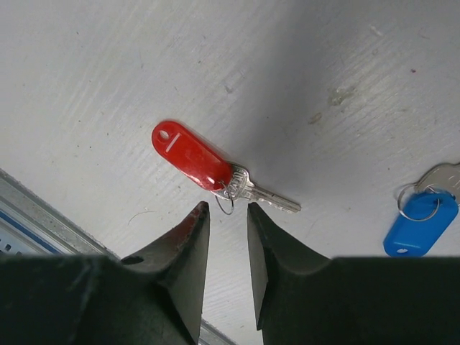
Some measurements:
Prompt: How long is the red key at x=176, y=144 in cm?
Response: ~5.0 centimeters

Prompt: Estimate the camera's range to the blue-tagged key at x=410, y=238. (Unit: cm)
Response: ~14.6 centimeters

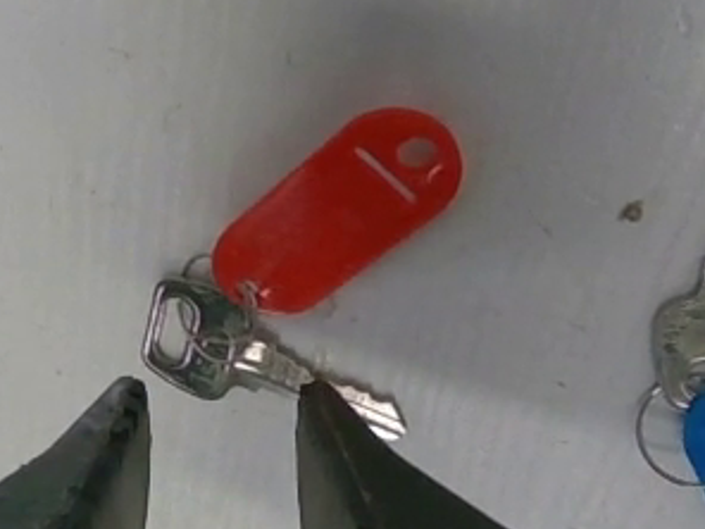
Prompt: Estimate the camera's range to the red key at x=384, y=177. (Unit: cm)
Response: ~15.1 centimeters

